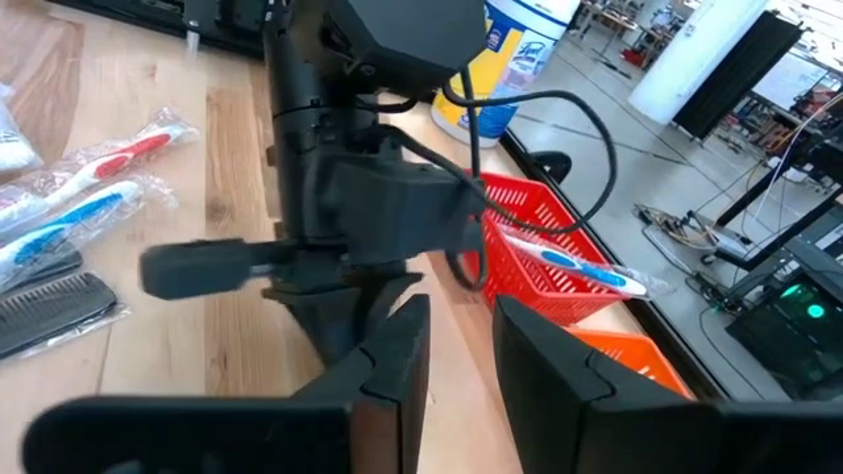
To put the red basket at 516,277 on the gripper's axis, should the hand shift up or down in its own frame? down
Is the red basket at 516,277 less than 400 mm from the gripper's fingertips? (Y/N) Y
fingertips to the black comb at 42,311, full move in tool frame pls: left: 198 mm, down: 52 mm, forward: 87 mm
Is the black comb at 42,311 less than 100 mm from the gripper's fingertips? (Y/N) N
